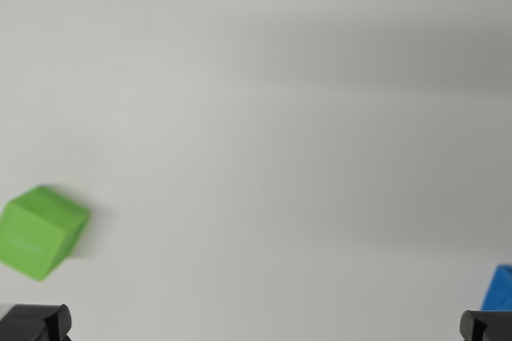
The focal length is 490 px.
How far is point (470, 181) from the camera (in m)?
0.442
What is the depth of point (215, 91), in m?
0.429
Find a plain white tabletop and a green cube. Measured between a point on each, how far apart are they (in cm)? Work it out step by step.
Plain white tabletop: pixel (278, 152), depth ≈ 44.2 cm
Green cube: pixel (37, 231), depth ≈ 41.3 cm
Gap in the image plane ≈ 21.4 cm
Depth gap = 44.2 - 41.3 = 2.9 cm
Total distance = √(gap in the image plane² + depth gap²) = √(21.4² + 2.9²) = 21.6 cm
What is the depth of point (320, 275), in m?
0.472
